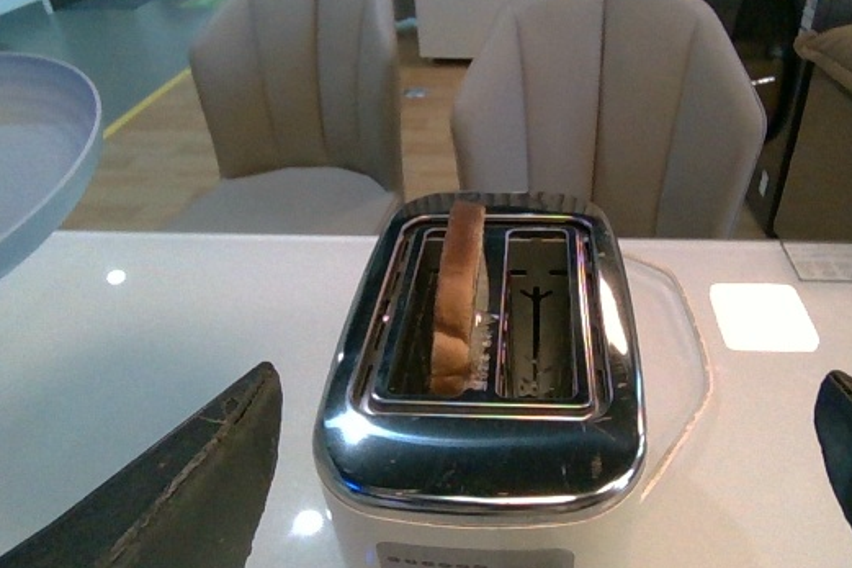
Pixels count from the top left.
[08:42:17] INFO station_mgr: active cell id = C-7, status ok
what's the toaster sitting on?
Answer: a white table
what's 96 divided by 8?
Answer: 12
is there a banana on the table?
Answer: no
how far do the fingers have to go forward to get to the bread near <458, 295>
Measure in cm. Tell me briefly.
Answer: About 19.0 cm, forward only.
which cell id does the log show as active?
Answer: the active cell id is C-7.
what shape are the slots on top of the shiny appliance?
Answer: long rectangles
